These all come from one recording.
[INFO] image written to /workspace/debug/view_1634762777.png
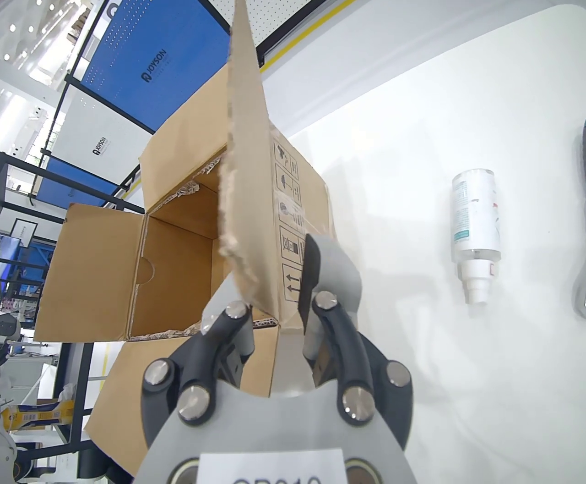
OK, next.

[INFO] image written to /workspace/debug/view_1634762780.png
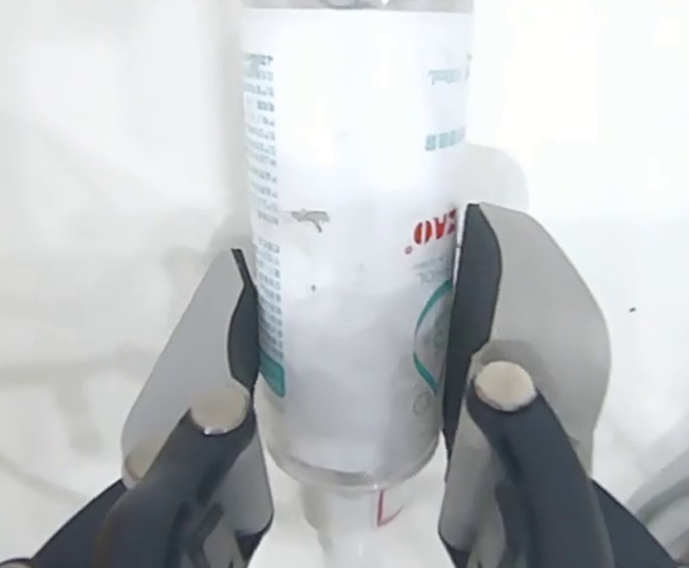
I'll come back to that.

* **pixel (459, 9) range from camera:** 8.4 centimetres.
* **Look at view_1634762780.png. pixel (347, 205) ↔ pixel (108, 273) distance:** 8.9 centimetres.
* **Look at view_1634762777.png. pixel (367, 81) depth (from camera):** 122.7 centimetres.
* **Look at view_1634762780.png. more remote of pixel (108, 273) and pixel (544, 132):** Pixel (108, 273).
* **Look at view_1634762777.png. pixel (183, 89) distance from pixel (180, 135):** 250.8 centimetres.
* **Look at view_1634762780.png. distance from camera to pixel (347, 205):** 8.9 centimetres.
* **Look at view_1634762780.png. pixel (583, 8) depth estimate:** 11.0 centimetres.
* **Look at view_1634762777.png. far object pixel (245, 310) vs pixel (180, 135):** Pixel (180, 135).
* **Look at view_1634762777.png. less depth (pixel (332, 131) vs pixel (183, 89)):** Pixel (332, 131).
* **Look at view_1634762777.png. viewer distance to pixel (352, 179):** 35.0 centimetres.
